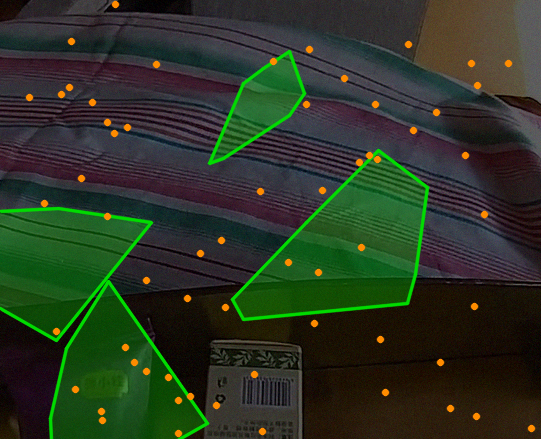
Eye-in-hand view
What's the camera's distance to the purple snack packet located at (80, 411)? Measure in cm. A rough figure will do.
13 cm
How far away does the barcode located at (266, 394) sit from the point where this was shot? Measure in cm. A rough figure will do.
15 cm
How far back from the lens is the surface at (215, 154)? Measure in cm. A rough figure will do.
27 cm
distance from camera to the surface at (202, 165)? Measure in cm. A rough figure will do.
26 cm
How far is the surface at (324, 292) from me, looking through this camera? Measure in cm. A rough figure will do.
16 cm
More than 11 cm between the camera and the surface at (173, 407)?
Yep
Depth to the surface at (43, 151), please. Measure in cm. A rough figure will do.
26 cm
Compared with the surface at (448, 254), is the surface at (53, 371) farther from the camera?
Nope
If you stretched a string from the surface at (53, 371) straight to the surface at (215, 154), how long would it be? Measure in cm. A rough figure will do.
16 cm
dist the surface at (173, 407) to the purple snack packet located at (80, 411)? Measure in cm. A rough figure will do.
4 cm
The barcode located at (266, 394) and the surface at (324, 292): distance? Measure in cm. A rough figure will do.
4 cm
